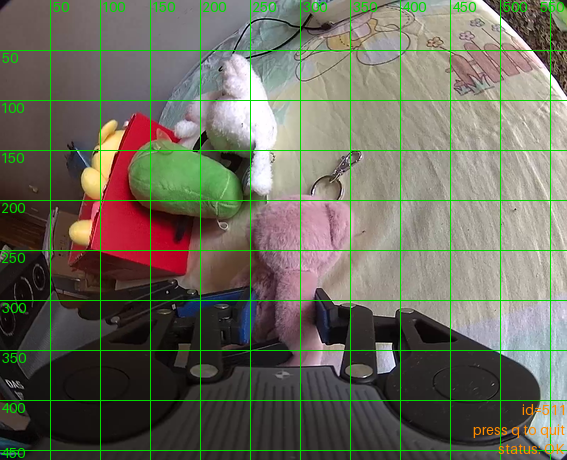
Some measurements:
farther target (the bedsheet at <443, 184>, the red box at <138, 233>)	red box
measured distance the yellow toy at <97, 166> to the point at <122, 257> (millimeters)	122
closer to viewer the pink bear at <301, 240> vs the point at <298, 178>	pink bear at <301, 240>
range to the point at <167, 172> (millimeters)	244
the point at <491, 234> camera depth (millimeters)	126
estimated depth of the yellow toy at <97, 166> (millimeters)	266
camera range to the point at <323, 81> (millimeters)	269
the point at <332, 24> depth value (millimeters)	282
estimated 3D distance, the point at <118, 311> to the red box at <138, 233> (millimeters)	144
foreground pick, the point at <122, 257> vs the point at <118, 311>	point at <118, 311>
